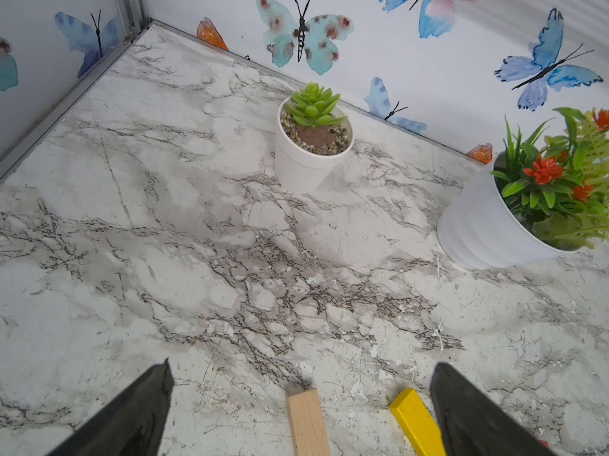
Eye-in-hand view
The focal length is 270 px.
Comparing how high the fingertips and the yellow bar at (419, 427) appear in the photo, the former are higher.
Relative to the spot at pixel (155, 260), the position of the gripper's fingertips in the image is lower.
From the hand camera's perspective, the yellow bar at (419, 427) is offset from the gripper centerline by 20 cm down.
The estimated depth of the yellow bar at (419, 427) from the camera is 27 cm.
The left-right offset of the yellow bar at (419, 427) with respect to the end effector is 12 cm to the right.
